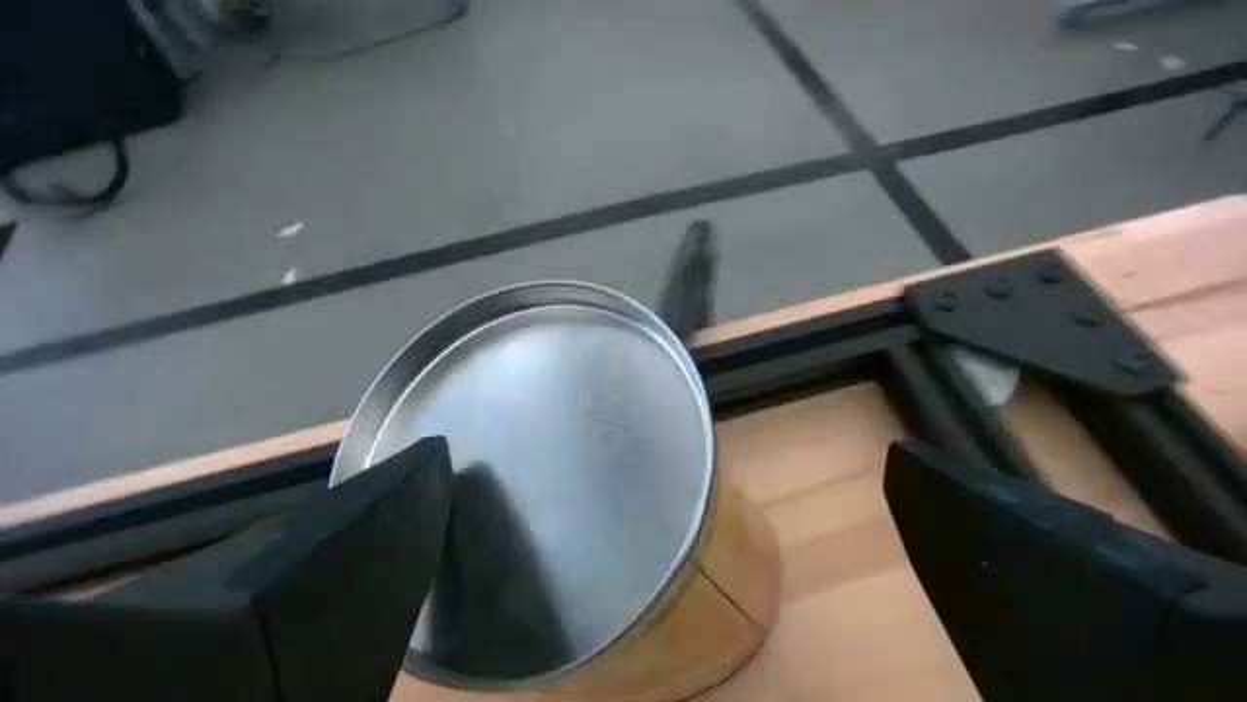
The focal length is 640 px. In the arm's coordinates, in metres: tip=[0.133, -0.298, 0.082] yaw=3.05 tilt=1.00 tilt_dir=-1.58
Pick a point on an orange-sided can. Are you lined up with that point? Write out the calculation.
Orange-sided can: pixel (556, 496)
Going straight down, the gripper lands at: (679, 463)
Gap right in the picture ≈ -0.021 m
Gap up in the picture ≈ -0.006 m
Picture right, in the arm's axes = (cos(yaw), sin(yaw)) = (cos(3.05), sin(3.05)) = (-0.996, 0.091)
Picture up, in the arm's axes = (-sin(yaw), cos(yaw)) = (-0.091, -0.996)
Move = gap right · picture right + gap up · picture up = -0.021 · (-0.996, 0.091) + (-0.006) · (-0.091, -0.996) = (0.021, 0.004) m
Target = tip + move = (0.133, -0.298) + (0.021, 0.004) = (0.154, -0.294) m
Distance to move = √(0.021² + 0.004²) = 0.021 m
Lined up (within 0.02 m)? 0.021 ≥ 0.02, so no
